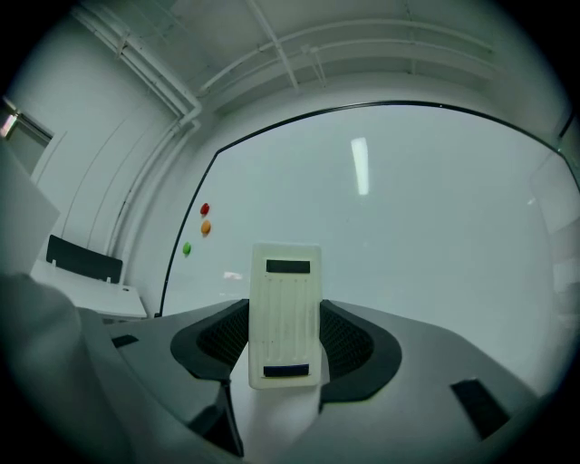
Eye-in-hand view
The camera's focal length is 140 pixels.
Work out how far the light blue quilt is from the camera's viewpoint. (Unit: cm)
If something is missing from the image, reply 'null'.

null

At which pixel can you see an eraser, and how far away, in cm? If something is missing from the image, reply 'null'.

column 285, row 313, 8.6 centimetres

